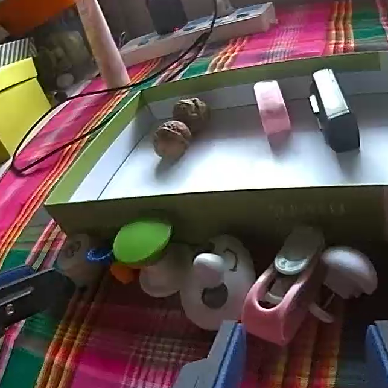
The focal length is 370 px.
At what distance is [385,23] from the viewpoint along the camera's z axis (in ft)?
1.205

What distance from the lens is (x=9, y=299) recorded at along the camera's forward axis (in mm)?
158

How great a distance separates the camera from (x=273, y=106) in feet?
0.782

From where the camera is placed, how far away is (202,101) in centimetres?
31.0

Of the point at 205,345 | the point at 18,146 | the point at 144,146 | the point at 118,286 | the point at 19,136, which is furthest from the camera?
the point at 19,136

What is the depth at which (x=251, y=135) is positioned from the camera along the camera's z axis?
260 millimetres

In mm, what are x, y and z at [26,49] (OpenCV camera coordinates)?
(-299, -244, 558)

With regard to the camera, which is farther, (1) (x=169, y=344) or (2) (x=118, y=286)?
(2) (x=118, y=286)

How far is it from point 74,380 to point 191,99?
0.211 meters

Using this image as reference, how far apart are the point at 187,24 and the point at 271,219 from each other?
18.78 inches

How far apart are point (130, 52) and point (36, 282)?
46.2 cm

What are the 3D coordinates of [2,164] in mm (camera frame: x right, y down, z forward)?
(-284, -49, 492)

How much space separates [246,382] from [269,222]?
7.2 centimetres

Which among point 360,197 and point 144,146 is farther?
point 144,146

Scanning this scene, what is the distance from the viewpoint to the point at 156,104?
1.084 feet

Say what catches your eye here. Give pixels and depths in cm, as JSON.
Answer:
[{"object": "pink clip", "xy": [273, 113], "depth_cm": 23.7}]

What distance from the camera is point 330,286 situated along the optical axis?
133 millimetres

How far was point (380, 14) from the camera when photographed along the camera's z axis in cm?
39.9
